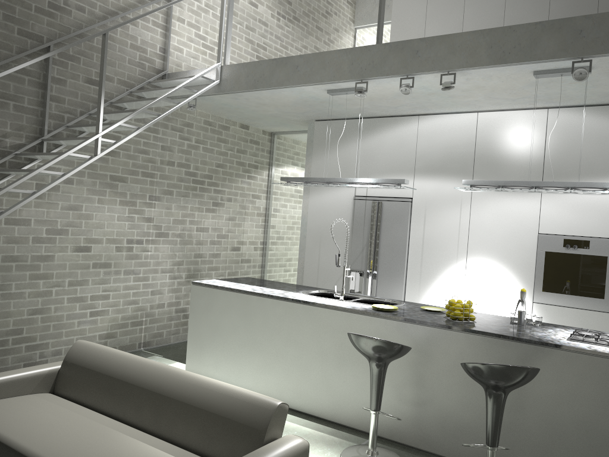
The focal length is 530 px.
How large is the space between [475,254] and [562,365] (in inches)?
90.5

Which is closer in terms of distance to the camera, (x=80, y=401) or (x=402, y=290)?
(x=80, y=401)

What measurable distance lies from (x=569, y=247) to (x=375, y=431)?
2.82 m

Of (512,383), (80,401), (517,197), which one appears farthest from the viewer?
(517,197)

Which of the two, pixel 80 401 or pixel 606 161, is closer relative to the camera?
pixel 80 401

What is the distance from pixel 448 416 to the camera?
3.87 meters

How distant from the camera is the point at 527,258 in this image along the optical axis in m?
5.38

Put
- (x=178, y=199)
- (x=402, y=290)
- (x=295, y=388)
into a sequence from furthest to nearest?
(x=178, y=199) > (x=402, y=290) > (x=295, y=388)

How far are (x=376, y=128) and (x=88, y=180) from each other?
3.31 m

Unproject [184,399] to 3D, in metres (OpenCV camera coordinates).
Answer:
(-0.68, 0.97, 2.99)

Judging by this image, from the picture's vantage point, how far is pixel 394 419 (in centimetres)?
410

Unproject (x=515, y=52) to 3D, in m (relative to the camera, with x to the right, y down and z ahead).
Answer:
(1.63, -1.36, 4.07)

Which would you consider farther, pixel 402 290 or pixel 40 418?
pixel 402 290

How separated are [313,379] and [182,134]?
359 cm

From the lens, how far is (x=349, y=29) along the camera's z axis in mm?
9821

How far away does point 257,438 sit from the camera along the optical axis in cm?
268

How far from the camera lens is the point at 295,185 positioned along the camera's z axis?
18.2ft

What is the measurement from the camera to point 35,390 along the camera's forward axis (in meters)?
3.51

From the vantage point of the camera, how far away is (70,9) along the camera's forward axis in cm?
525

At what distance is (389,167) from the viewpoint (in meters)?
6.26

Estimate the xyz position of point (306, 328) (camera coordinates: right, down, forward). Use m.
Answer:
(0.02, 0.86, 4.58)

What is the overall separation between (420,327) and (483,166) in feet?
7.90

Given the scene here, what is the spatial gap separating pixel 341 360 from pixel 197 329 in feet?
5.46
